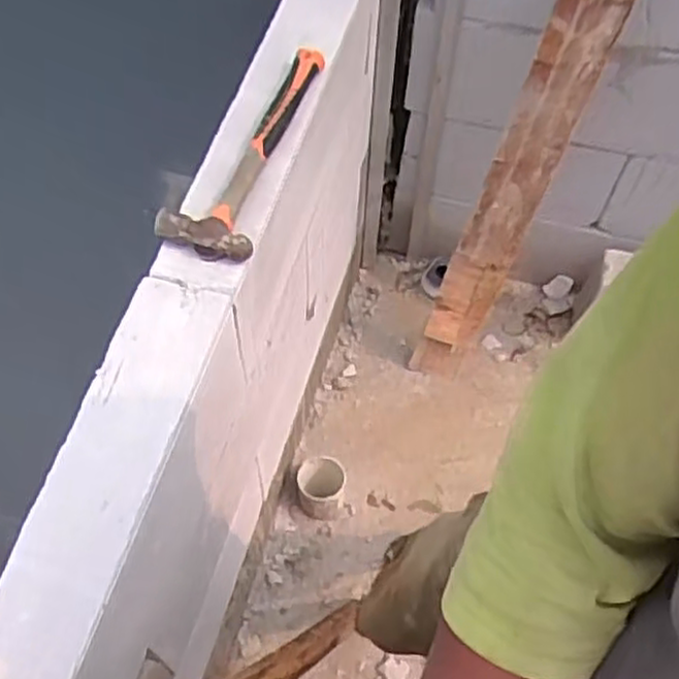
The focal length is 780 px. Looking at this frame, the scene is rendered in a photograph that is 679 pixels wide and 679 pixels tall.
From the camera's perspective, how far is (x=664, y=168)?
1552 mm

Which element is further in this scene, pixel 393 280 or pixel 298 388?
pixel 393 280

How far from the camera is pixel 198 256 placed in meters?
0.863

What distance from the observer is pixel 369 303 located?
1882 millimetres

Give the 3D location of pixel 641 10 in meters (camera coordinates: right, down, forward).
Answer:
(0.438, -0.476, 1.207)

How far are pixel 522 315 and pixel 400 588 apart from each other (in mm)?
1172

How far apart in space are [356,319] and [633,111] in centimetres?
72.4

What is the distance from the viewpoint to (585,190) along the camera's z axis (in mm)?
1608

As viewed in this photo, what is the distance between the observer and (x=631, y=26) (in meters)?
1.233

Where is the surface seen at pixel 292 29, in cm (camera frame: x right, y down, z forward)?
(-6.9, -44.4, 115.8)

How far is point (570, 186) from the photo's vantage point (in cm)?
160.1

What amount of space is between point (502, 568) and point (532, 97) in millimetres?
1082

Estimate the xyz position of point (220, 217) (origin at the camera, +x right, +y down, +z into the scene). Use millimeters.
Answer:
(-135, -137, 884)

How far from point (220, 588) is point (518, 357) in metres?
0.920

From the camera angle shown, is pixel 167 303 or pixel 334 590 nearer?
pixel 167 303

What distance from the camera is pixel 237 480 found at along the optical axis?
107.4cm

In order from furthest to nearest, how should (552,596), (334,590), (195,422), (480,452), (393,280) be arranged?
(393,280) → (480,452) → (334,590) → (195,422) → (552,596)

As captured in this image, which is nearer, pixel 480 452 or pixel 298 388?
pixel 298 388

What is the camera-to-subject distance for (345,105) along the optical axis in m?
1.354

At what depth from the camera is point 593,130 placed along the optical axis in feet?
4.770

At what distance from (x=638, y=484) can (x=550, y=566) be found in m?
0.084

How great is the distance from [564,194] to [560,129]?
0.281m

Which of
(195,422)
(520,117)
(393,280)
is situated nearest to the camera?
(195,422)
